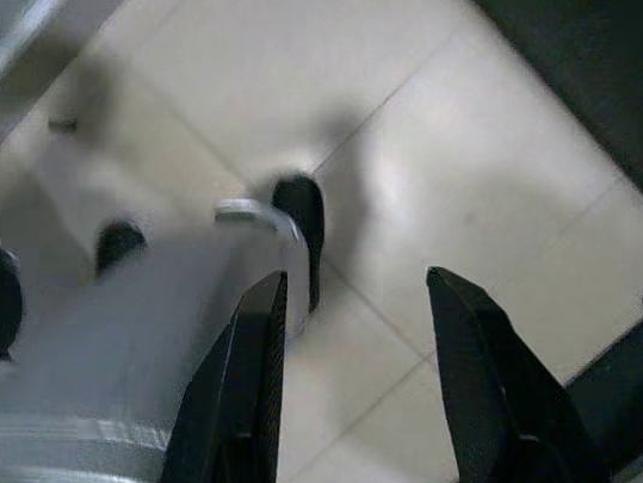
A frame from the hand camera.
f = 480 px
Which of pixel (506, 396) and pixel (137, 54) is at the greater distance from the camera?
Pixel (137, 54)
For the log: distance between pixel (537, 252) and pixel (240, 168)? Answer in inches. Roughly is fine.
Approximately 15 in
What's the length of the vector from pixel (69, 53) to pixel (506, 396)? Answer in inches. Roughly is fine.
Approximately 27 in
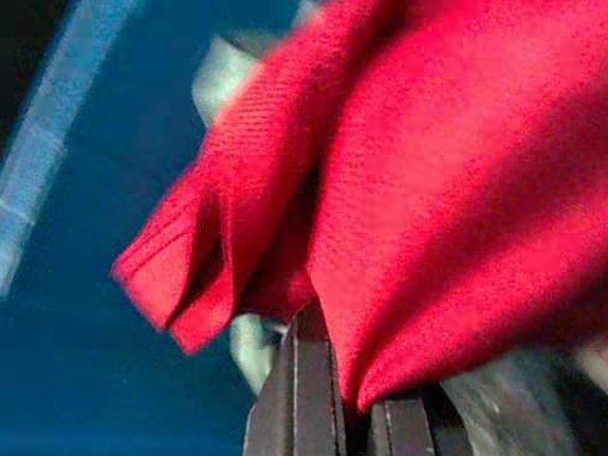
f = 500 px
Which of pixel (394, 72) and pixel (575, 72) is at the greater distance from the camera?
Pixel (394, 72)
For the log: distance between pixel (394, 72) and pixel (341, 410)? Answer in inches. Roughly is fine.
Approximately 2 in
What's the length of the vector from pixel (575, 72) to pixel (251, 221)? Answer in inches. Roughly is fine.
Approximately 2 in
